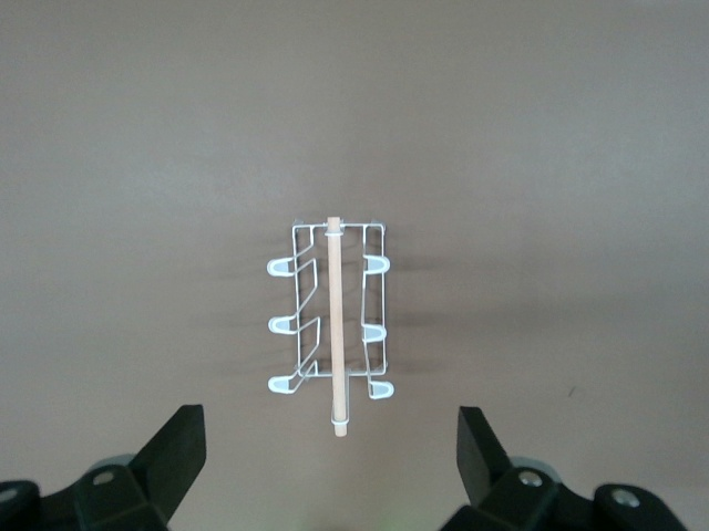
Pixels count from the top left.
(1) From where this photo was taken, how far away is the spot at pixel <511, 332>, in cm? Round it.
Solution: It's about 66cm away.
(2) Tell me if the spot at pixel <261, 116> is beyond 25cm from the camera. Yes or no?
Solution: Yes.
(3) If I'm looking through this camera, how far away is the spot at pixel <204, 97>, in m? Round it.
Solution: 0.61m or so.
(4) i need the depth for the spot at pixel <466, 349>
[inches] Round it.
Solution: The depth is 26in.
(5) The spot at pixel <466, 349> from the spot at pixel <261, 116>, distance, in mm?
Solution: ~461mm
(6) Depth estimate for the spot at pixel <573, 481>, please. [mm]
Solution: Looks like 694mm.
